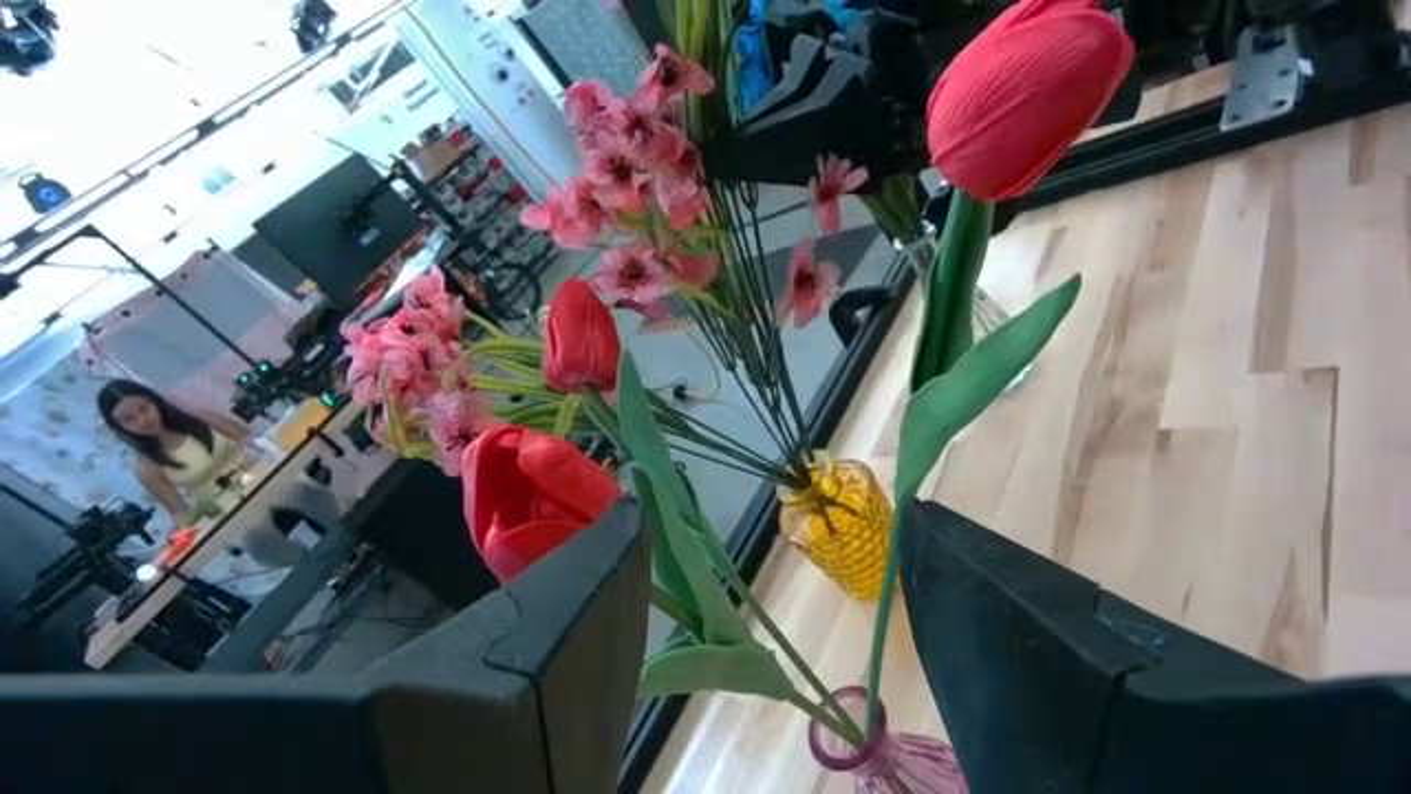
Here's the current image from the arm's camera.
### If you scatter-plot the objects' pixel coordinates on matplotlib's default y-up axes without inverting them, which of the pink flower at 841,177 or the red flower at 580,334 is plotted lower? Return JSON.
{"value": "the pink flower"}

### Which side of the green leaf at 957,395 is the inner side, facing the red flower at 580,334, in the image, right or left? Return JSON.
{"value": "left"}

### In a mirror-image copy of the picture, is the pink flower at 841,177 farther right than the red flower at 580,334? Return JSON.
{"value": "no"}

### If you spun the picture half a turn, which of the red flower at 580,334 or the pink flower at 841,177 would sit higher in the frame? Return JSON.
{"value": "the red flower"}

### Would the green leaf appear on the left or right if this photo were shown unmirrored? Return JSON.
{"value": "right"}

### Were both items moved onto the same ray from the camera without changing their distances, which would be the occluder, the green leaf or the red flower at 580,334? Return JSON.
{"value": "the green leaf"}

